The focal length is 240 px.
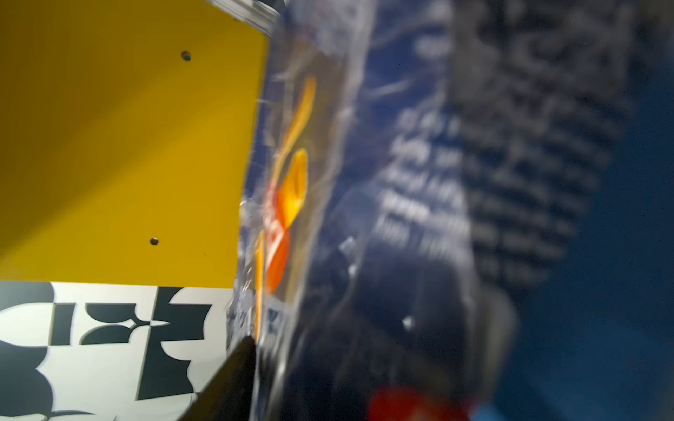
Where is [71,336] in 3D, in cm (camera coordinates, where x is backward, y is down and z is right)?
(-50.5, 25.1, -54.0)

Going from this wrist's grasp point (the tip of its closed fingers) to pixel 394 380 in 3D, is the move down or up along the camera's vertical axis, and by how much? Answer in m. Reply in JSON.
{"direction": "up", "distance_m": 0.026}

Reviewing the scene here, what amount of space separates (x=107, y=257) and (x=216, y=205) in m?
0.081

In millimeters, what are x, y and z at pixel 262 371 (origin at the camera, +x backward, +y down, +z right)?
(-83, 52, -21)

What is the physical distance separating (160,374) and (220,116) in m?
0.723

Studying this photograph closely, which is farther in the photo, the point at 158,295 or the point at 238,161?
the point at 158,295

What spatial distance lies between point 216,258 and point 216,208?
42 millimetres

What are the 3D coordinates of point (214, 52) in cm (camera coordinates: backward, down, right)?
(-16.4, -10.4, -7.5)

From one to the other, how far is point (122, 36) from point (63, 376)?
73.4cm

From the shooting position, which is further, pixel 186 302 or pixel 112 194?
pixel 186 302

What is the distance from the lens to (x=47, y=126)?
141mm

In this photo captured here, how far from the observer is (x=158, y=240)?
182mm

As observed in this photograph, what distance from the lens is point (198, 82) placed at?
165mm

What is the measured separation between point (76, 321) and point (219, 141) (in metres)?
0.615

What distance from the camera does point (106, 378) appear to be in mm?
558

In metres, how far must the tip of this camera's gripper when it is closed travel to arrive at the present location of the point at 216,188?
0.143

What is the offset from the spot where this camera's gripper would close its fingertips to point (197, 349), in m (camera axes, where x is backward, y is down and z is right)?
(-0.545, 0.299, -0.338)

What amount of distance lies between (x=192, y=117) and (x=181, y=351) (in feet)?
2.190

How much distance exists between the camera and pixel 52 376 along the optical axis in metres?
0.509

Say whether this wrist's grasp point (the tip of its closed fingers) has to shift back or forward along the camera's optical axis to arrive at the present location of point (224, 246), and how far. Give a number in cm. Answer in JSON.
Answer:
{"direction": "forward", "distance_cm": 11.0}

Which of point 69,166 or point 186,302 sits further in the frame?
point 186,302

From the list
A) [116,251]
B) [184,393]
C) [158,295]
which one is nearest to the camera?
[116,251]

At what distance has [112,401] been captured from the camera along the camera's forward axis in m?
0.579

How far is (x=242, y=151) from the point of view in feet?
0.619

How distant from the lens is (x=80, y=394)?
54.3 cm

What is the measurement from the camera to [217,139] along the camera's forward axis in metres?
0.179

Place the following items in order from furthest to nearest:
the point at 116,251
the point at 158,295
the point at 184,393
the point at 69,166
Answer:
the point at 184,393
the point at 158,295
the point at 116,251
the point at 69,166
